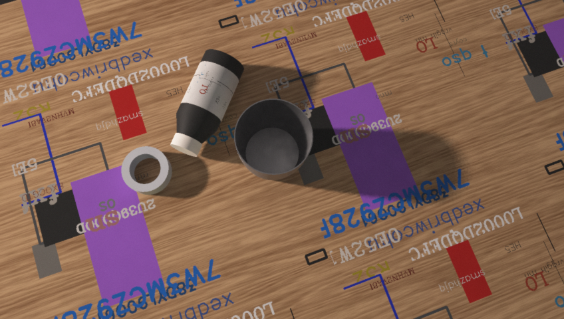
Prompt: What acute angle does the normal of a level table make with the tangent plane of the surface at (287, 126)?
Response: 10 deg

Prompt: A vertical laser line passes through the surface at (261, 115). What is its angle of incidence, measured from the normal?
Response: 83 deg

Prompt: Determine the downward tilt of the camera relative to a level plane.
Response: 77 deg

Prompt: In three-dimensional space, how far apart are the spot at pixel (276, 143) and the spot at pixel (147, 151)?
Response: 13.6 cm

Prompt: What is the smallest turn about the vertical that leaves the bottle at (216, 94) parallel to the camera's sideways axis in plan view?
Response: 69 deg

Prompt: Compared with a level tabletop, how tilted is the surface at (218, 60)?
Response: 2 deg

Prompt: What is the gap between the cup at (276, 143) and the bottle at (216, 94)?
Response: 2.8 cm

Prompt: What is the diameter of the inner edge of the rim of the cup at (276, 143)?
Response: 7.3 cm

